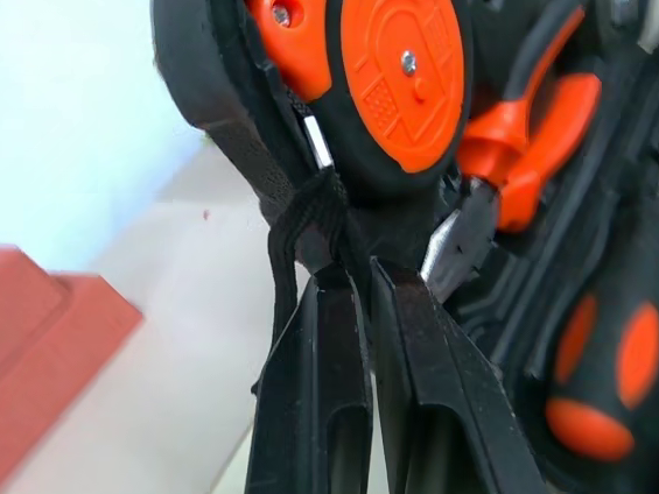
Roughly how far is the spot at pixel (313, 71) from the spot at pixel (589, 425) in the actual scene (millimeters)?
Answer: about 115 mm
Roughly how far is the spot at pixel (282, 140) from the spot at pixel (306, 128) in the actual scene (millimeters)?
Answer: about 5 mm
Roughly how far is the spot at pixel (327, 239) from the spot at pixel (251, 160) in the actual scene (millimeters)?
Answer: about 19 mm
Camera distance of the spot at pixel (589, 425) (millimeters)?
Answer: about 122 mm
